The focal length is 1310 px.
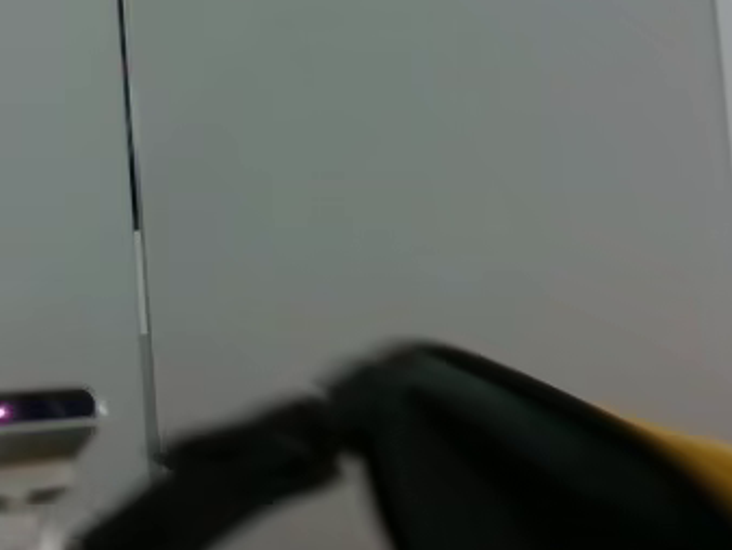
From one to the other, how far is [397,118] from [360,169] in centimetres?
4.2

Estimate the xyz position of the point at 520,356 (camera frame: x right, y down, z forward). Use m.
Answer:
(0.095, 0.050, 0.820)

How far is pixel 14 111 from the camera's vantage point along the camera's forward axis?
0.761m

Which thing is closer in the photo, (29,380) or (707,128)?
(29,380)

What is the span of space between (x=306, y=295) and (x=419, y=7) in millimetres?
202

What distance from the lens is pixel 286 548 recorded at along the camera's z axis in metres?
0.768

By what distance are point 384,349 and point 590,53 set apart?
242 millimetres

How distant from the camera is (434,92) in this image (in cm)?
82.9

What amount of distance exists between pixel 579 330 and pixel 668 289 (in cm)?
6.7

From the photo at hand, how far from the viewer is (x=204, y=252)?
2.555 feet

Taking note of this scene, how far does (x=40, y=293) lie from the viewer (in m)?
0.752

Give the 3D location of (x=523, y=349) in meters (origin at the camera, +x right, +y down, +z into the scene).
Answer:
(0.096, 0.046, 0.820)

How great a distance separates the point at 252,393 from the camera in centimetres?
77.5

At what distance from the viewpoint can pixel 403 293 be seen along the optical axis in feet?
2.645

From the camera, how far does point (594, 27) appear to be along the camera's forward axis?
86.5cm
